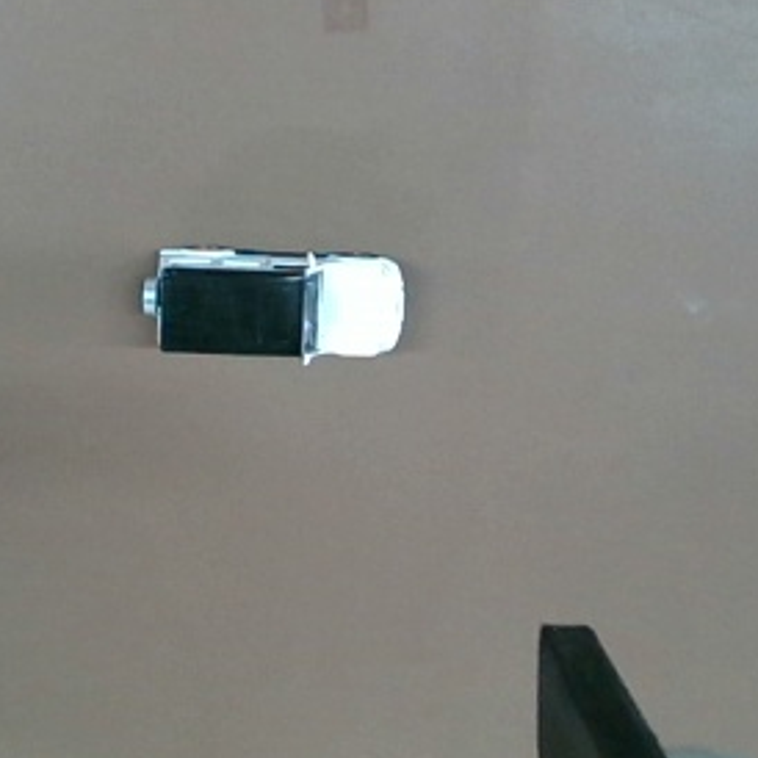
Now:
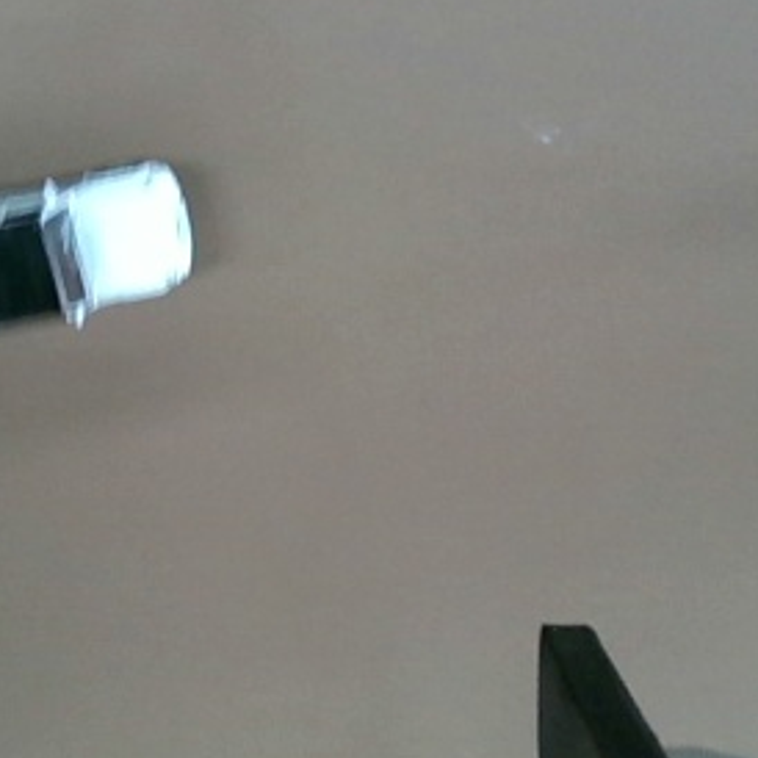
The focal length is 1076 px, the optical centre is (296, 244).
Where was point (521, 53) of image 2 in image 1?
[688, 236]
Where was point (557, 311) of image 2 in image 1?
[674, 449]
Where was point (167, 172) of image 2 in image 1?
[395, 267]
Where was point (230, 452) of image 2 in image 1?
[383, 506]
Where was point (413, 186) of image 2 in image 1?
[581, 321]
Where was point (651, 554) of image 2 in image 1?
[710, 681]
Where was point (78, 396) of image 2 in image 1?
[273, 430]
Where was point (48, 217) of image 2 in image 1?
[310, 273]
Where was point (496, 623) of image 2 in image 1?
hidden
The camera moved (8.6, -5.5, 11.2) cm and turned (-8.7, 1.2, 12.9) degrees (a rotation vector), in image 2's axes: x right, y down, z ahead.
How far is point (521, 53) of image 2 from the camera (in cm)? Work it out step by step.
Match in image 1: (688, 236)
Lens distortion: small
Corrected for the turn = (688, 236) rotated by (8.7, -1.2, -12.9) degrees = (640, -13)
Shift in x = 640 - 521 = 119 px
Pixels from centre = 640 - 296 = 344 px
Depth = (focal length × move right - pixels from centre × move ahead) / shift = (1076 × 8.6 - 344 × 11.2) / 119 = (9253.6 - 3852.8) / 119 = 5400.8 / 119 = 45.4 cm
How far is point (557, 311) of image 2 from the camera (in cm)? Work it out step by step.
Match in image 1: (674, 449)
Lens distortion: small
Corrected for the turn = (674, 449) rotated by (8.7, -1.2, -12.9) degrees = (662, 199)
Shift in y = 199 - 311 = -112 px
Pixels from centre = 199 - 244 = -45 px
Depth = (focal length × move down - pixels from centre × move ahead) / shift = (1076 × (-5.5) - (-45) × 11.2) / (-112) = (-5918 - (-504)) / (-112) = -5414 / (-112) = 48.3 cm
